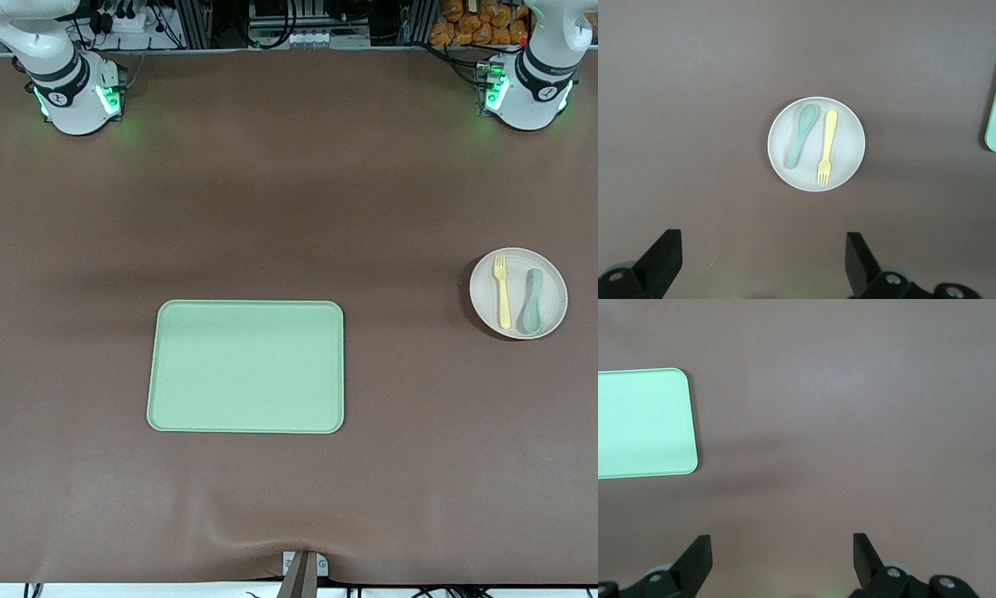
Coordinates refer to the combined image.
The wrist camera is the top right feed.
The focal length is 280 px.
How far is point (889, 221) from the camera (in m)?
0.629
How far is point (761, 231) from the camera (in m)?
0.637
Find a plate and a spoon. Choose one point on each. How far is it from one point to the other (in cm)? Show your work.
Plate: pixel (850, 142), depth ≈ 58.8 cm
Spoon: pixel (803, 136), depth ≈ 58.3 cm
Difference across the image ≈ 10.1 cm
Depth difference = 58.8 - 58.3 = 0.5 cm
Distance = √(difference across the image² + depth difference²) = √(10.1² + 0.5²) = 10.1 cm
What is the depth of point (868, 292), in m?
0.102
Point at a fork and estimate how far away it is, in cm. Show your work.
Location: (825, 145)
Opposite edges: (822, 186), (832, 109)
Size in pixels = √((832 - 822)² + (186 - 109)²) = 78 px
Real size ≈ 16.5 cm
Depth = focal length × real size / size in pixels = 280 × 16.5 / 78 = 59.2 cm
